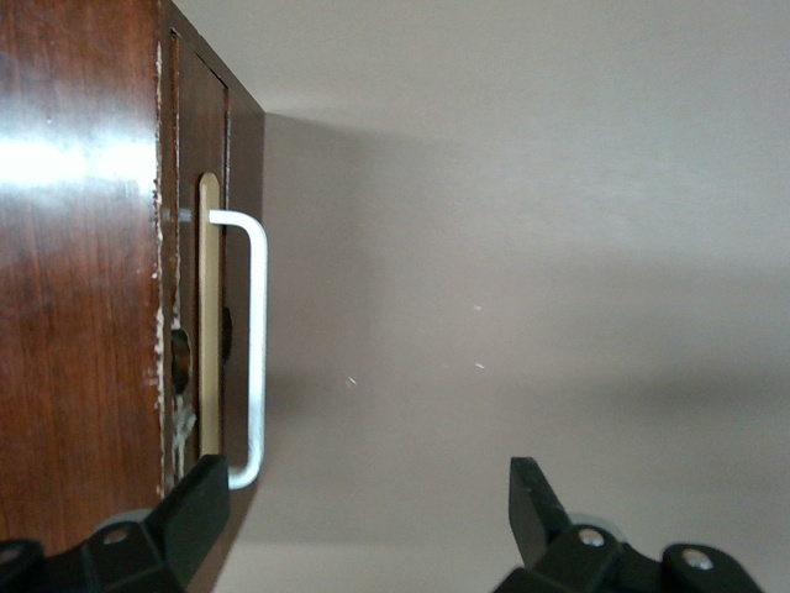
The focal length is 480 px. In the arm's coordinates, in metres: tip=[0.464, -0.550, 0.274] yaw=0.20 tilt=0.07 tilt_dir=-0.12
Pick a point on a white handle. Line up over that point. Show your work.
White handle: at (240, 476)
Spot straight below the gripper: (367, 336)
Error right in the picture ≈ -0.077 m
Error up in the picture ≈ -0.051 m
Picture right, in the arm's axes = (cos(yaw), sin(yaw)) = (cos(0.20), sin(0.20)) = (0.980, 0.199)
Picture up, in the arm's axes = (-sin(yaw), cos(yaw)) = (-0.199, 0.980)
Move = error right × picture right + error up × picture up = -0.077 × (0.980, 0.199) + (-0.051) × (-0.199, 0.980) = (-0.065, -0.065) m
Target = tip + move = (0.464, -0.550) + (-0.065, -0.065) = (0.399, -0.615) m
Length of the move = √((-0.065)² + (-0.065)²) = 0.092 m
Lined up before the move (within 0.02 m)? 0.092 ≥ 0.02, so no
